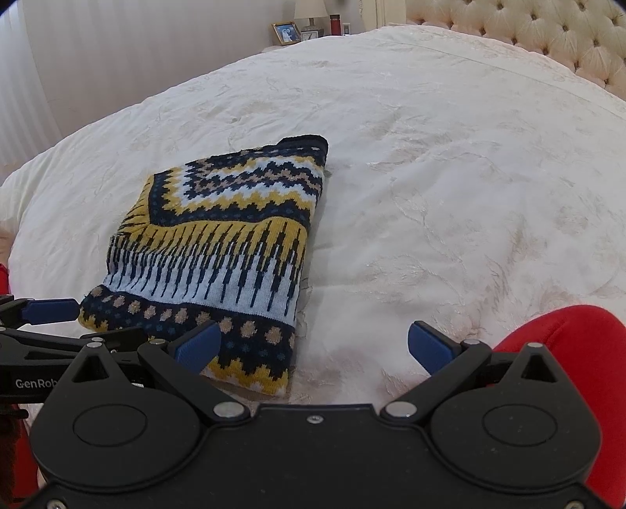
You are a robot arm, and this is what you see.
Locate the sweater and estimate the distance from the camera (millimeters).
(219,251), 218 mm

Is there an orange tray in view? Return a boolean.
false

